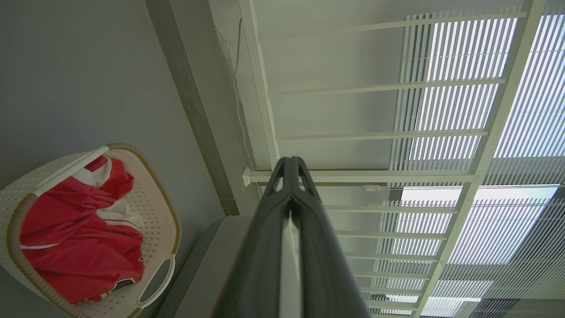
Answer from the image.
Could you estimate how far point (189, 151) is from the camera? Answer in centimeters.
Close to 76.1 centimeters.
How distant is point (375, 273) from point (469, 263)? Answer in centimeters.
About 59.8 centimeters, straight-line.
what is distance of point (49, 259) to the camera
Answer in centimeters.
About 31.1 centimeters.
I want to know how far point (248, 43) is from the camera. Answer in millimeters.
I'd estimate 727 millimeters.
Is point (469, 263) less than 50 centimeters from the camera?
Nope.
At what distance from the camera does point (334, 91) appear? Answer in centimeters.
Estimated at 76.5 centimeters.
